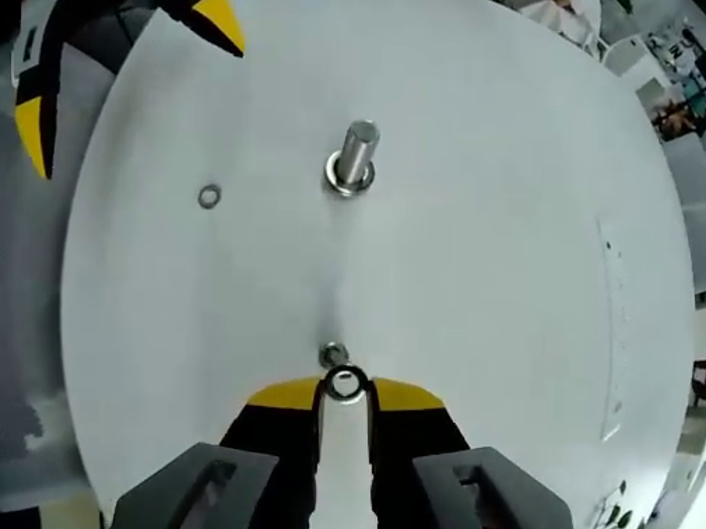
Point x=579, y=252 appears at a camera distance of 25.8 cm.
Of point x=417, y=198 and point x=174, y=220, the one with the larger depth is point x=417, y=198.
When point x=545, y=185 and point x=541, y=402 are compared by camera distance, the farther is point x=545, y=185.
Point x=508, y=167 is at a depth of 25.4 cm.
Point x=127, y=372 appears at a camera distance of 16.2 cm.
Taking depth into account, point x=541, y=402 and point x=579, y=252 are 16.3 cm apart.
